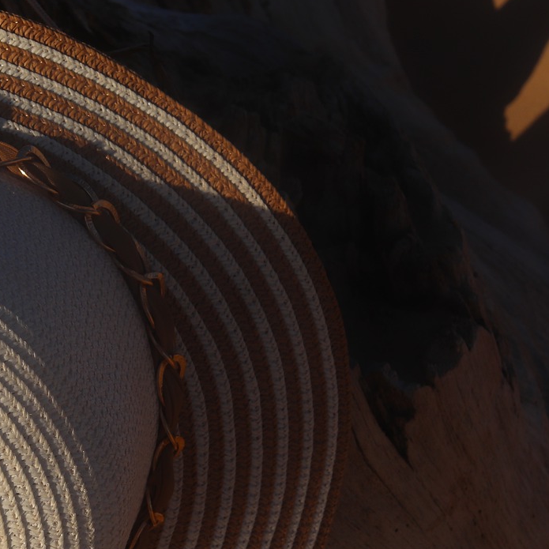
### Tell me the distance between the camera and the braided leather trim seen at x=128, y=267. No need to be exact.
I'd estimate 44 centimetres.

